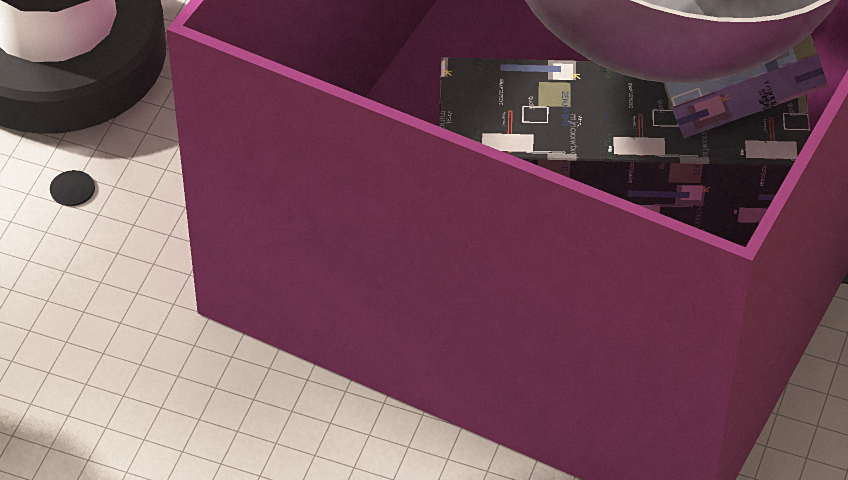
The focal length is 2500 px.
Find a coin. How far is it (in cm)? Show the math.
Pixel: (72, 188)
Edge pixels: (50, 188), (94, 188)
Span in pixels = 94 − 50 = 44 px
Actual span ≈ 2.5 cm
Depth = focal length × actual span / span in pixels = 2500 × 2.5 / 44 = 142.0 cm
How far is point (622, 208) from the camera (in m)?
1.11
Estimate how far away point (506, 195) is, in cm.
114.4
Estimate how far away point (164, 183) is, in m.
1.41
